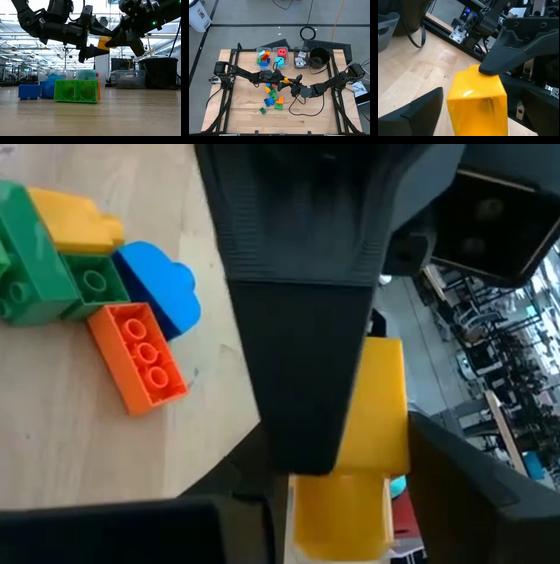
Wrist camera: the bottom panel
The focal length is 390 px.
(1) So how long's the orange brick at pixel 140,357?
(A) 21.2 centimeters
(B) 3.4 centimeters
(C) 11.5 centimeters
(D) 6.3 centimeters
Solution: (D)
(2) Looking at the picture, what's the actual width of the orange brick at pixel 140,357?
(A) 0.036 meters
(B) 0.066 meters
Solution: (A)
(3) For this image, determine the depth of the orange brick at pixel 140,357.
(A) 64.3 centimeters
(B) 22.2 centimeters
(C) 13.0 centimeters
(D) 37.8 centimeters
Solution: (B)
